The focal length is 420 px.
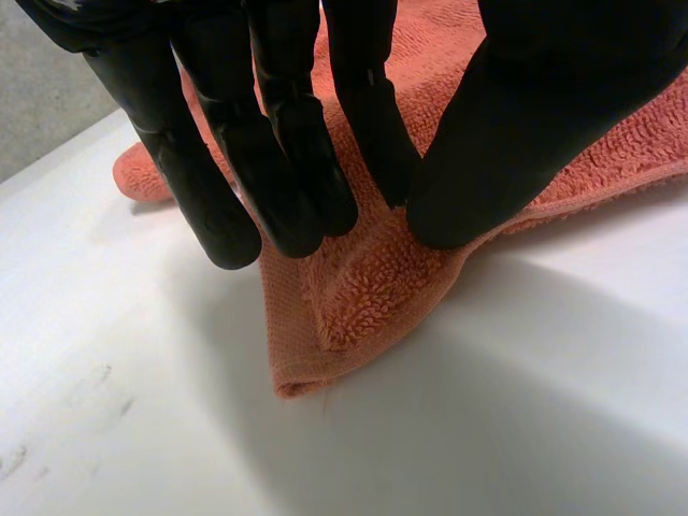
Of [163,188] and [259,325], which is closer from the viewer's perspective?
[259,325]

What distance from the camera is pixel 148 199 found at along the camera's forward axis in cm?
23.5

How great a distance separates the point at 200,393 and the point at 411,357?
0.208ft

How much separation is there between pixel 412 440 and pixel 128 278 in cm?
15.3

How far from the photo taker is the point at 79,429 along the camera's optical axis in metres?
0.131

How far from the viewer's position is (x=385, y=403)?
104 mm

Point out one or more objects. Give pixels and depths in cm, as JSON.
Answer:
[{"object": "towel", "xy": [375, 289], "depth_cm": 11.6}]

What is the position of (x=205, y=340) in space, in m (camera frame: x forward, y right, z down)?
(0.142, -0.047, 0.027)

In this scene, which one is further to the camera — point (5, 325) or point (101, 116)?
point (101, 116)

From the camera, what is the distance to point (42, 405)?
0.478ft

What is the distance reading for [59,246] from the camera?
261 mm

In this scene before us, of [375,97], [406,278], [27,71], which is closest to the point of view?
[406,278]

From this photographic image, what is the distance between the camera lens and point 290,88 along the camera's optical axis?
13.1 centimetres

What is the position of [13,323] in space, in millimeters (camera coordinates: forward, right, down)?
(203, -161, 30)

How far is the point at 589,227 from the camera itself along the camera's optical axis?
126 millimetres

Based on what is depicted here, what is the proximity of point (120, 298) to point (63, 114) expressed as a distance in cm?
53.8

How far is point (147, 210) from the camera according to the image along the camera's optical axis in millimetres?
245

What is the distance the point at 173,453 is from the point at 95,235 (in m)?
0.182
